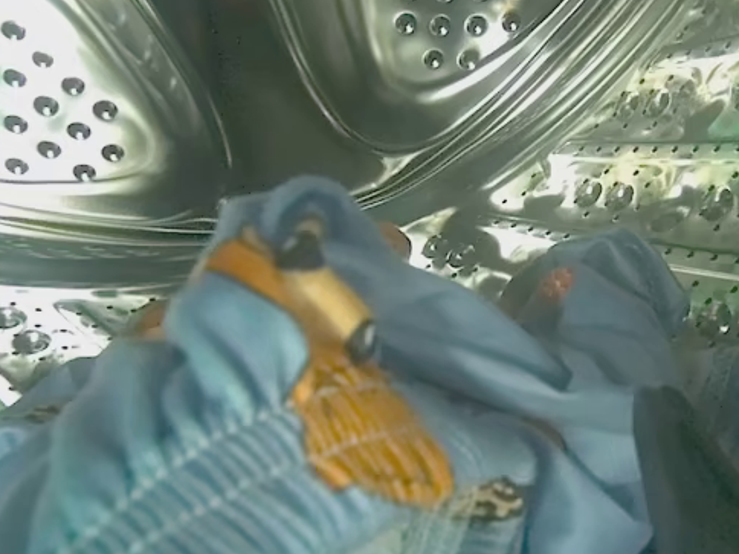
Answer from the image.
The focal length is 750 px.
1. What distance is the spot at <545, 78> from the camera at? Tell me briefly.
In camera coordinates, the spot at <545, 78> has a depth of 341 millimeters.
2. Estimate depth: the spot at <2, 275>. Tell me briefly.
The spot at <2, 275> sits 357 millimeters from the camera.
3. How far is the spot at <435, 220> from where the picture was taken? Tell me briefly.
The spot at <435, 220> is at a depth of 366 millimeters.
4. At what distance from the camera does the spot at <399, 78> appear? Tell me briefly.
The camera sees the spot at <399, 78> at a depth of 348 millimeters.
5. Quick one: depth of the spot at <429, 87>? Tell me briefly.
The range from the camera to the spot at <429, 87> is 352 millimeters.
6. Give me the range from the camera to the spot at <603, 9>. Tell me briefly.
The range from the camera to the spot at <603, 9> is 324 millimeters.
7. From the camera, how far is the spot at <510, 104>? Tell me briefly.
Relative to the camera, the spot at <510, 104> sits at a depth of 349 millimeters.
